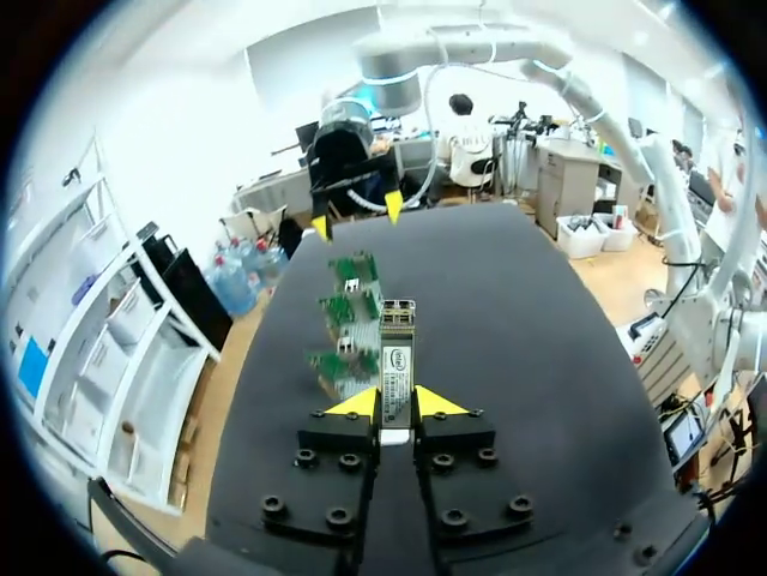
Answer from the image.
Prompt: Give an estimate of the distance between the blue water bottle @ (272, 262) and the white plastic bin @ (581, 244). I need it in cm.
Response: 224.8

